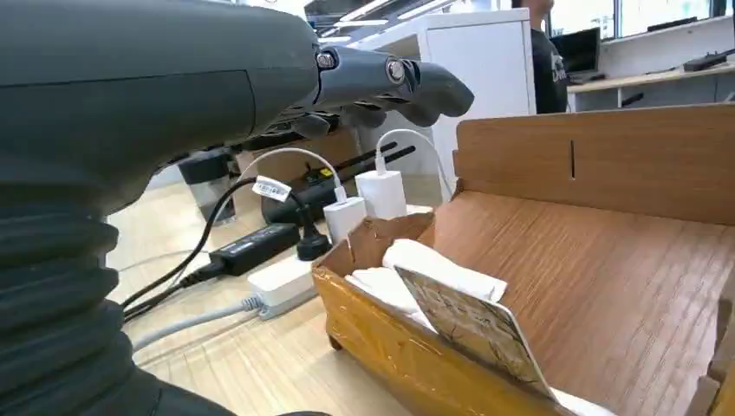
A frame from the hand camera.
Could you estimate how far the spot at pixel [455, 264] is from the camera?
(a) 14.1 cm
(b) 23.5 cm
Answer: b
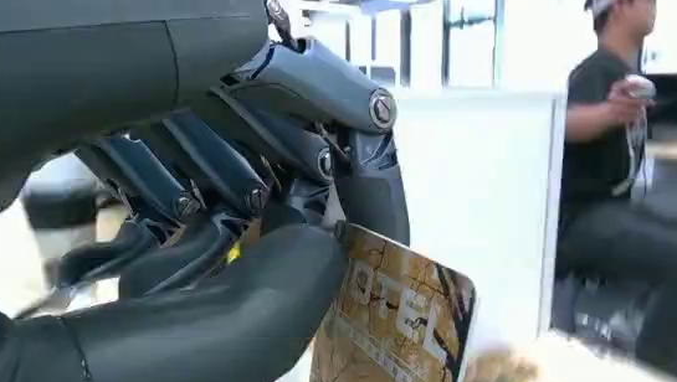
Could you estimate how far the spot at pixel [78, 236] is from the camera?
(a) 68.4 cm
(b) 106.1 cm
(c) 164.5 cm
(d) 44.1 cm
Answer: a
